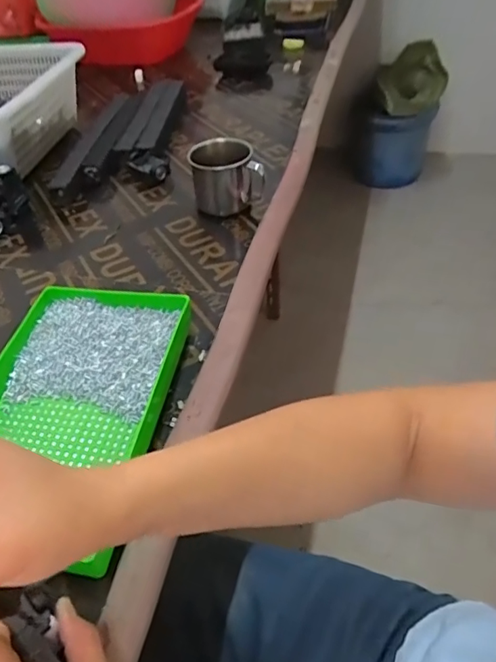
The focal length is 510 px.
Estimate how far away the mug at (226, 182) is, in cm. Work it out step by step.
Edges: (226, 137), (226, 217)
Physical size ≈ 9.8 cm
Size in the image = 217 − 137 = 80 px
Depth = focal length × physical size / size in the image = 510 × 9.8 / 80 = 62.5 cm
